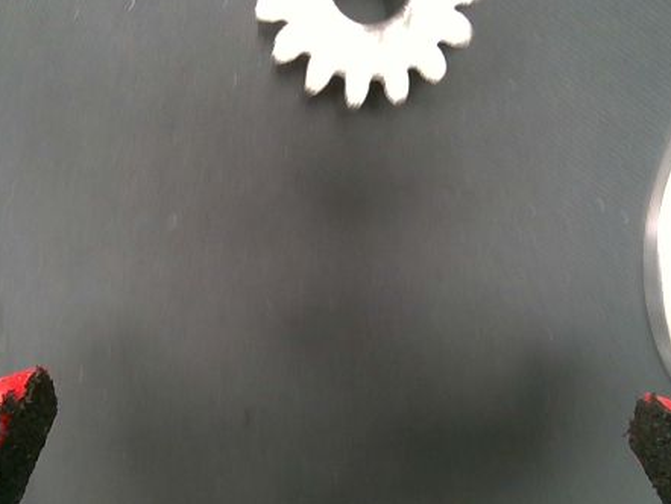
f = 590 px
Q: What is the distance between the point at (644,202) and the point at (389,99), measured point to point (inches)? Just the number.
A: 3
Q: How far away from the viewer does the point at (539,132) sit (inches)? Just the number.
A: 6
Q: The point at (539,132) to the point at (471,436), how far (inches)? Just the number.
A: 3
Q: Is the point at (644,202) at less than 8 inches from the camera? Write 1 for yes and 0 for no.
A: 1
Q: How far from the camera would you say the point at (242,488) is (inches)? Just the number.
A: 6
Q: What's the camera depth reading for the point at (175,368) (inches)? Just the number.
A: 6
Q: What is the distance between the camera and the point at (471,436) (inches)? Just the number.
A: 6
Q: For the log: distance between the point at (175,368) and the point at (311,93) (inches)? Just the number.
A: 3
